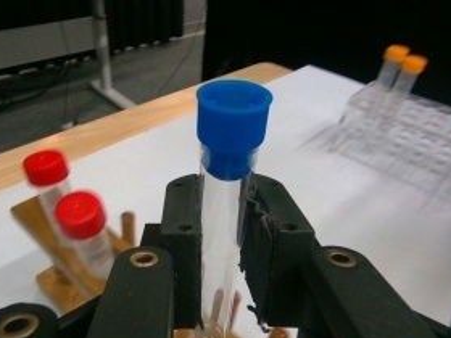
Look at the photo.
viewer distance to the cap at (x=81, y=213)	14.9cm
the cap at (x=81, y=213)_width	1.8cm
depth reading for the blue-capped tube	7.0cm
